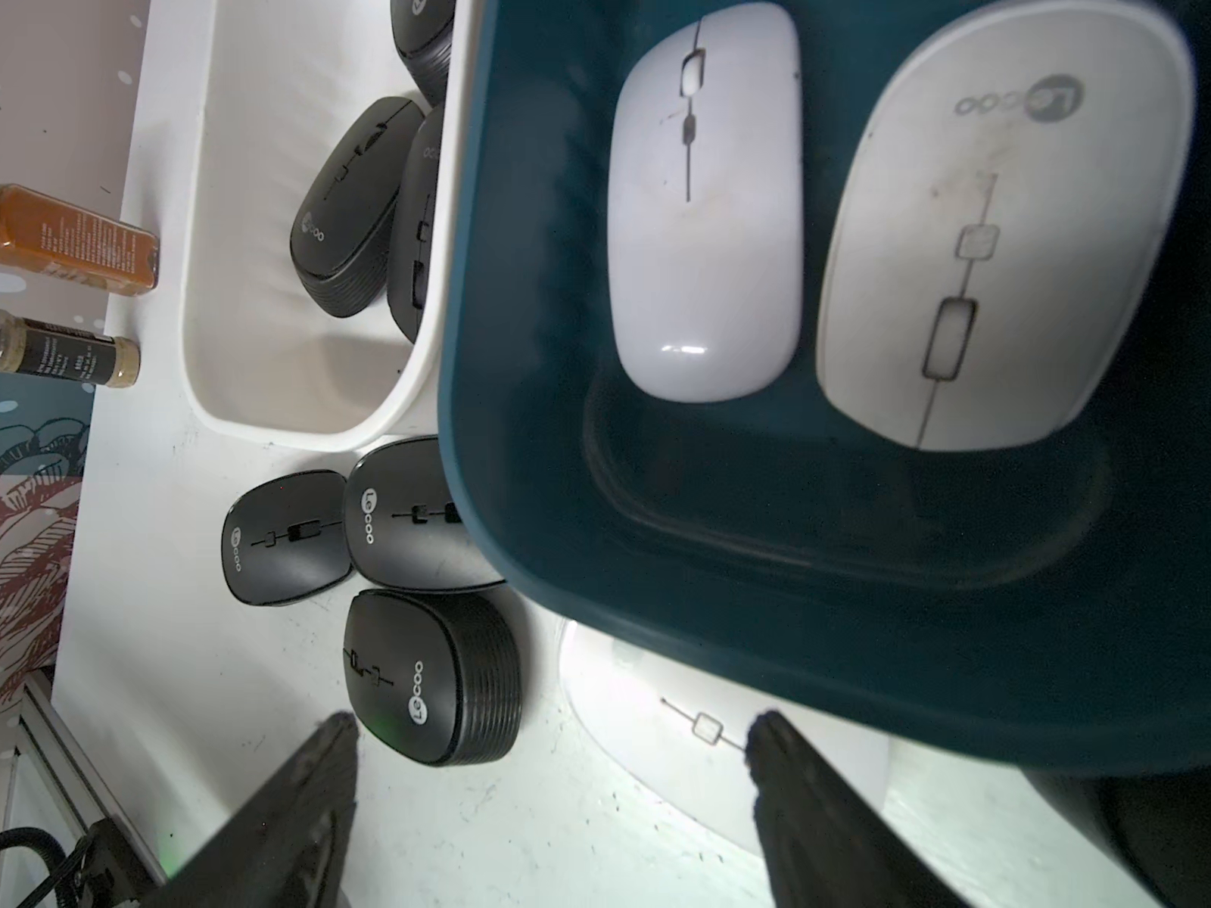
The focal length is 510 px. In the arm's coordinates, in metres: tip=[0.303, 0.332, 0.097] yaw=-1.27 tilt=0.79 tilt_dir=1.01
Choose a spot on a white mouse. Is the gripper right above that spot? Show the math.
White mouse: pixel (708, 111)
Spot straight below the gripper: (664, 666)
Gap right in the picture: about 0.016 m
Gap up in the picture: about 0.145 m
Picture right, in the arm's axes = (cos(yaw), sin(yaw)) = (cos(-1.27), sin(-1.27)) = (0.296, -0.955)
Picture up, in the arm's axes = (-sin(yaw), cos(yaw)) = (0.955, 0.296)
Move = gap right * picture right + gap up * picture up = 0.016 * (0.296, -0.955) + 0.145 * (0.955, 0.296) = (0.143, 0.028) m
Goal = tip + move = (0.303, 0.332) + (0.143, 0.028) = (0.446, 0.360) m
Distance to move = sqrt(0.143^2 + 0.028^2) = 0.146 m
Lined up (within 0.02 m)? 0.146 >= 0.02, so no
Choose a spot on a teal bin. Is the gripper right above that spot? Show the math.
Teal bin: pixel (1031, 607)
Spot straight below the gripper: (664, 666)
Gap right in the picture: about 0.079 m
Gap up in the picture: about 0.021 m
Picture right, in the arm's axes = (cos(yaw), sin(yaw)) = (cos(-1.27), sin(-1.27)) = (0.296, -0.955)
Picture up, in the arm's axes = (-sin(yaw), cos(yaw)) = (0.955, 0.296)
Move = gap right * picture right + gap up * picture up = 0.079 * (0.296, -0.955) + 0.021 * (0.955, 0.296) = (0.043, -0.069) m
Goal = tip + move = (0.303, 0.332) + (0.043, -0.069) = (0.346, 0.263) m
Distance to move = sqrt(0.043^2 + (-0.069)^2) = 0.081 m
Lined up (within 0.02 m)? 0.081 >= 0.02, so no
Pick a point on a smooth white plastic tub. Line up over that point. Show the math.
Smooth white plastic tub: pixel (294, 376)
Spot straight below the gripper: (664, 666)
Gap right in the picture: about -0.193 m
Gap up in the picture: about 0.100 m
Picture right, in the arm's axes = (cos(yaw), sin(yaw)) = (cos(-1.27), sin(-1.27)) = (0.296, -0.955)
Picture up, in the arm's axes = (-sin(yaw), cos(yaw)) = (0.955, 0.296)
Move = gap right * picture right + gap up * picture up = -0.193 * (0.296, -0.955) + 0.100 * (0.955, 0.296) = (0.038, 0.214) m
Goal = tip + move = (0.303, 0.332) + (0.038, 0.214) = (0.341, 0.546) m
Distance to move = sqrt(0.038^2 + 0.214^2) = 0.217 m
Lined up before moving (within 0.02 m)? 0.217 >= 0.02, so no
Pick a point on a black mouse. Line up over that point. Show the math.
Black mouse: pixel (284, 550)
Spot straight below the gripper: (664, 666)
Gap right in the picture: about -0.190 m
Gap up in the picture: about 0.020 m
Picture right, in the arm's axes = (cos(yaw), sin(yaw)) = (cos(-1.27), sin(-1.27)) = (0.296, -0.955)
Picture up, in the arm's axes = (-sin(yaw), cos(yaw)) = (0.955, 0.296)
Move = gap right * picture right + gap up * picture up = -0.190 * (0.296, -0.955) + 0.020 * (0.955, 0.296) = (-0.037, 0.187) m
Goal = tip + move = (0.303, 0.332) + (-0.037, 0.187) = (0.266, 0.519) m
Distance to move = sqrt((-0.037)^2 + 0.187^2) = 0.191 m
Lined up before moving (within 0.02 m)? 0.191 >= 0.02, so no
